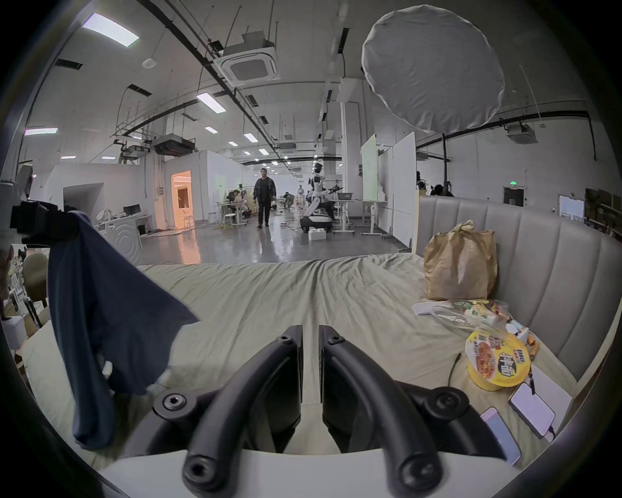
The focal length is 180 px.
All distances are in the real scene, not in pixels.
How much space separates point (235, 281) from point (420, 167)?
9.204 meters

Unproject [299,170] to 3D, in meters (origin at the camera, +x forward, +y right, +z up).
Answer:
(6.598, -0.460, 3.020)

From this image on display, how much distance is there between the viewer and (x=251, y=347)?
397 mm

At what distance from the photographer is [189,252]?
317.7 cm

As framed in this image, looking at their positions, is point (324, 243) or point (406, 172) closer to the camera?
point (406, 172)

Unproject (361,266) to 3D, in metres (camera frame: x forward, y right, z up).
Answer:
(0.867, 0.241, -0.085)

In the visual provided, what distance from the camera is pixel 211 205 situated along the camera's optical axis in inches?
239.34

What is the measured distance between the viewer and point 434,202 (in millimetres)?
785

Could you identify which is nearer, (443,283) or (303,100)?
(443,283)

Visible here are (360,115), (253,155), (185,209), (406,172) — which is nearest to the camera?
(406,172)

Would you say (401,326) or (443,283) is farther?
(443,283)

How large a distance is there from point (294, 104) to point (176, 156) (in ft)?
16.201

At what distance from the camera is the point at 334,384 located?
6.9 centimetres

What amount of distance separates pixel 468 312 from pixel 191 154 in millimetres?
8113

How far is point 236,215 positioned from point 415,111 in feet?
18.049

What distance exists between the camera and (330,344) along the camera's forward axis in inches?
3.16

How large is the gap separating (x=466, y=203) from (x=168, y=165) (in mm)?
8570

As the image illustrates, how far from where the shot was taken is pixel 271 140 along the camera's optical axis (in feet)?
21.702

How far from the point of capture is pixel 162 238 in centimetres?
449.1

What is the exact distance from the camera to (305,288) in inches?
27.22

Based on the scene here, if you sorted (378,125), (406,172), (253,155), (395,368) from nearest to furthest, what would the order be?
(395,368), (406,172), (378,125), (253,155)

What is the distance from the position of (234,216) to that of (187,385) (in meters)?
6.019

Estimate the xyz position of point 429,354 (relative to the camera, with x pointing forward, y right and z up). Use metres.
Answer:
(0.330, 0.279, -0.247)
